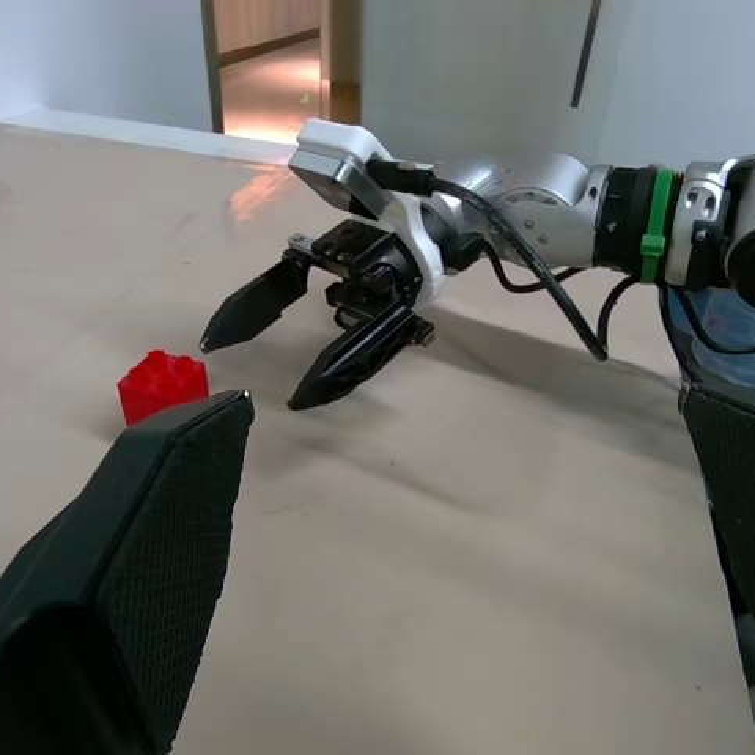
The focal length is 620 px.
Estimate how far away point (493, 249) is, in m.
0.373
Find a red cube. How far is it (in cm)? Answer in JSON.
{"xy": [167, 381], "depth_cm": 29.0}
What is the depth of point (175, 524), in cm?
7.2
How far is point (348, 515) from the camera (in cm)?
28.4
